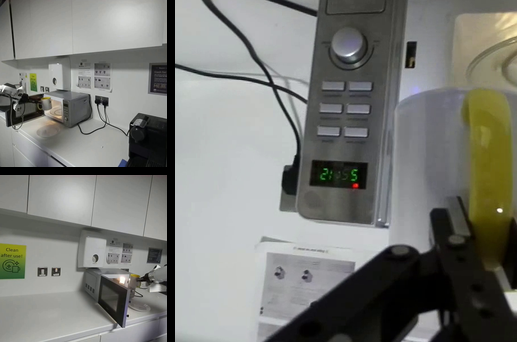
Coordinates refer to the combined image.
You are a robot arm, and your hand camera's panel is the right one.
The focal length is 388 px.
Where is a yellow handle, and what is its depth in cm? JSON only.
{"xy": [491, 153], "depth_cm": 14.8}
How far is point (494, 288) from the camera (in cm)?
9.4
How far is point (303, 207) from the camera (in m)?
0.36
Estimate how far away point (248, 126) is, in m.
0.75
